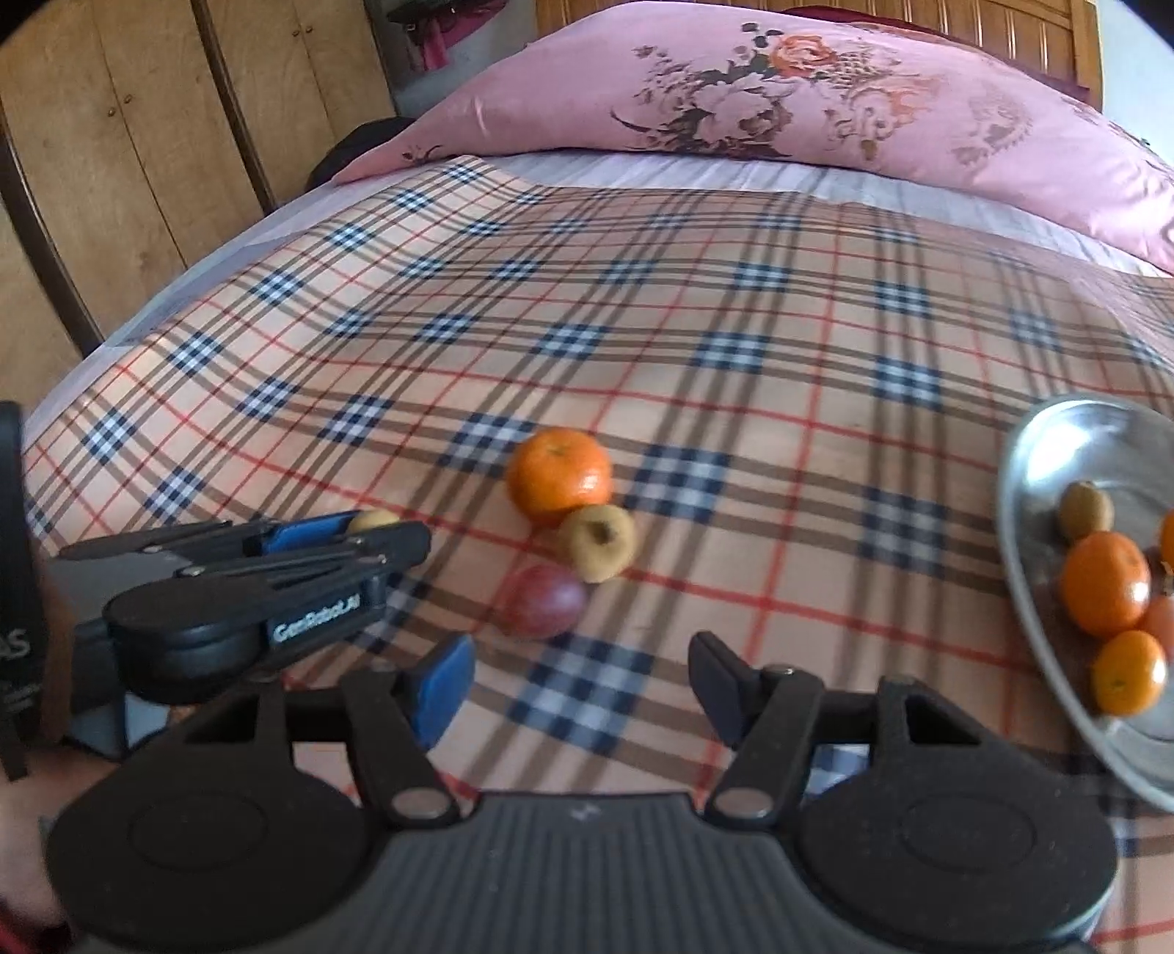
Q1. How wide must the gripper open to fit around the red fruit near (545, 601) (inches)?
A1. Roughly 1 inch.

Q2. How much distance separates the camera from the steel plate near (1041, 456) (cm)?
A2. Depth: 18 centimetres.

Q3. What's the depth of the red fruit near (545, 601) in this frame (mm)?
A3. The camera is 184 millimetres from the red fruit near (545, 601).

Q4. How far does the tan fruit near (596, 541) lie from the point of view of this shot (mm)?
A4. Approximately 194 millimetres.

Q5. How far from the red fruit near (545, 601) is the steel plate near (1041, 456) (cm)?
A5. ~22 centimetres

